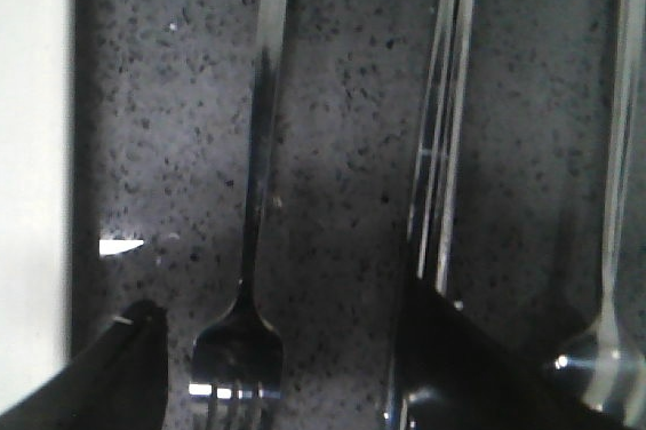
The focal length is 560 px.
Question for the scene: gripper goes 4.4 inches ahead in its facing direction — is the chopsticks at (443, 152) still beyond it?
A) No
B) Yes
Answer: A
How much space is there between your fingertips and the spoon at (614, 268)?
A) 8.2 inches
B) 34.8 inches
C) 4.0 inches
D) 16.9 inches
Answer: C
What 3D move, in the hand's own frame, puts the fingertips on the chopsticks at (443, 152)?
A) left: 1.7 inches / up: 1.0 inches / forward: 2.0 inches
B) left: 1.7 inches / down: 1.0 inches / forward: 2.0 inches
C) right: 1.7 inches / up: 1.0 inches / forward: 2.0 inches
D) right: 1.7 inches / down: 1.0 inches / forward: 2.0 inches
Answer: C
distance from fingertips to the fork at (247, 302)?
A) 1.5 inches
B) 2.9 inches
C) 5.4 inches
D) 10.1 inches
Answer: A
